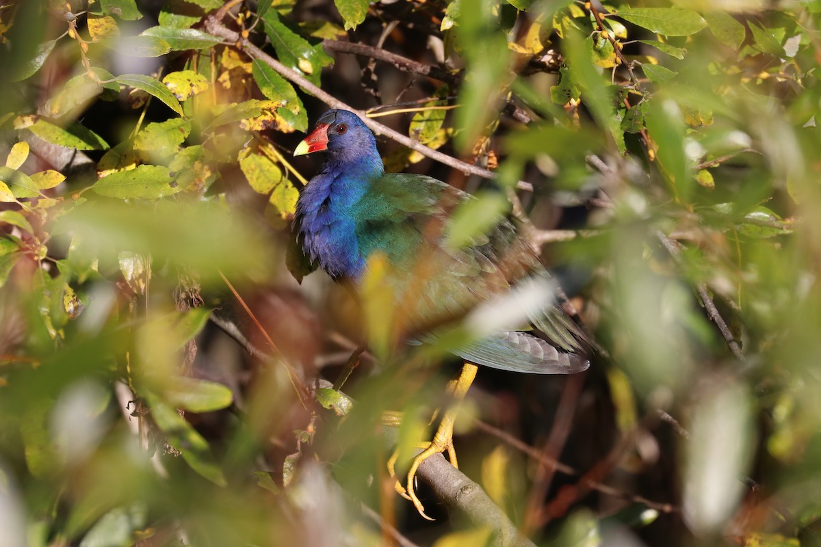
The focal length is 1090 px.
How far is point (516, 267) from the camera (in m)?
0.901
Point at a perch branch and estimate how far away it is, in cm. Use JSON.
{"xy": [336, 102], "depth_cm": 90.9}
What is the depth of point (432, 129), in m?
0.944
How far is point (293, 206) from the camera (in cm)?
94.5
